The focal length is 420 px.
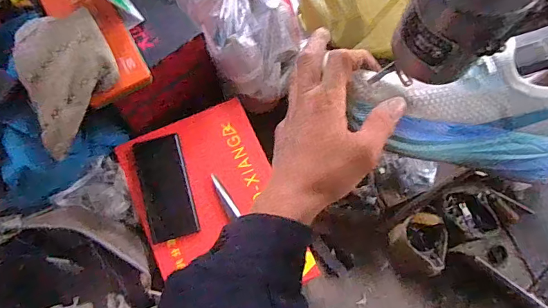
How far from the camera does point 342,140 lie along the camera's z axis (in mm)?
330

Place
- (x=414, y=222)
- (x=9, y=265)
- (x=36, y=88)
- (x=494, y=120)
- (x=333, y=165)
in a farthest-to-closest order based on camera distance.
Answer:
1. (x=414, y=222)
2. (x=9, y=265)
3. (x=36, y=88)
4. (x=494, y=120)
5. (x=333, y=165)

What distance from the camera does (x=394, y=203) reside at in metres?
0.709

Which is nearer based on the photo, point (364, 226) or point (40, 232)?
point (40, 232)

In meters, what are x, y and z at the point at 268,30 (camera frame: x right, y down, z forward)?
(-0.008, -0.193, 0.647)

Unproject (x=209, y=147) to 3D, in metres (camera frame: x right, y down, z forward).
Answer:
(-0.103, -0.010, 0.660)

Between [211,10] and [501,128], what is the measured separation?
444 mm

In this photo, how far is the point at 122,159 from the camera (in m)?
0.636

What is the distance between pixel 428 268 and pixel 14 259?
2.072ft

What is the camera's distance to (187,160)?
64.5cm

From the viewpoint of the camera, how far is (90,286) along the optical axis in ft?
1.882

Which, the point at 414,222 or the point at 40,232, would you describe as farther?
the point at 414,222

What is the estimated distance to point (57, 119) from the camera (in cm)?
52.9

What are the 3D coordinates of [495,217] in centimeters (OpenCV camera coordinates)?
(40.5, 11.7, 77.0)

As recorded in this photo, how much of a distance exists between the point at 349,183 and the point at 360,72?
104mm

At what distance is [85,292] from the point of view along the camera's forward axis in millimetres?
572

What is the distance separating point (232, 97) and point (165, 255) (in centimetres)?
27.5

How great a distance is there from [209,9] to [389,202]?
43.0 cm

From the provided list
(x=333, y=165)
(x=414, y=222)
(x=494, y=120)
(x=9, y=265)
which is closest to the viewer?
(x=333, y=165)

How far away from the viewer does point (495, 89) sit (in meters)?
0.364

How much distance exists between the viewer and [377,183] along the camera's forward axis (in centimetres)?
70.6

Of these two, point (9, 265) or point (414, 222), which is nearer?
point (9, 265)

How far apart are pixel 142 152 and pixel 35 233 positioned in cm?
19.1
